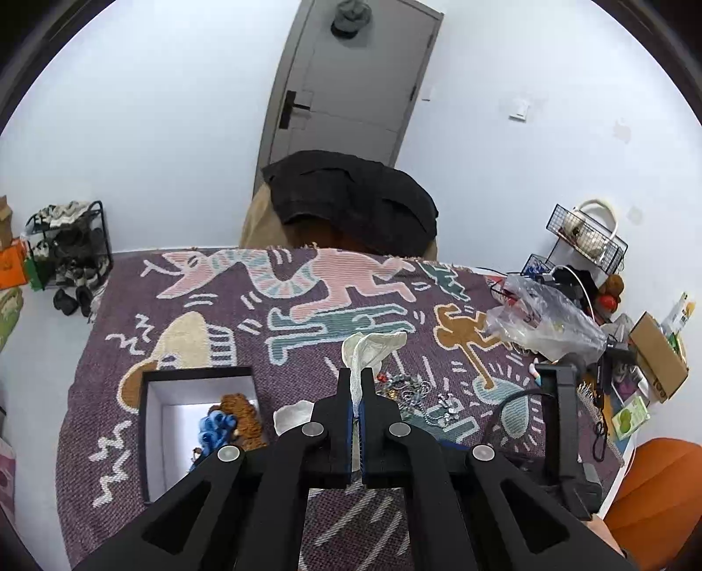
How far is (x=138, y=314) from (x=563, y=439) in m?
0.464

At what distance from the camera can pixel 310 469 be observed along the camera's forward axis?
65mm

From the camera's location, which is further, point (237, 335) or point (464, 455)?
point (237, 335)

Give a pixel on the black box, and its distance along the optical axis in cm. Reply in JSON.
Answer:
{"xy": [152, 421], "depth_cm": 16.7}

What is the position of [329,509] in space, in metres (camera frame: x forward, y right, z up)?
(0.185, -0.021, -0.177)

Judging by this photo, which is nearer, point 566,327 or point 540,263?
point 566,327

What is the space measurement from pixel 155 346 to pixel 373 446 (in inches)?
11.91

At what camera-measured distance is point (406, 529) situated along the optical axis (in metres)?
0.180

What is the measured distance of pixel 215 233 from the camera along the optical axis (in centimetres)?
153.7

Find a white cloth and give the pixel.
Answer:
[368,348]

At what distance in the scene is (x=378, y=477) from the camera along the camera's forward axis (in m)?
0.064

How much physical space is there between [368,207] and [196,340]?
0.523 metres

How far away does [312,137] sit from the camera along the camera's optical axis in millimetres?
1358

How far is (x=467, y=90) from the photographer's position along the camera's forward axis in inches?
38.77

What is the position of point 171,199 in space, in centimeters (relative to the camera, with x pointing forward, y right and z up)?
(125.4, -108.7, 63.1)

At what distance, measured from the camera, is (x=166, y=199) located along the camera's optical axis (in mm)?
1241

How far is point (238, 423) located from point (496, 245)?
115.1 centimetres

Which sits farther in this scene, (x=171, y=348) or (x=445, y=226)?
(x=445, y=226)

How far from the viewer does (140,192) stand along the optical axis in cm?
112.1
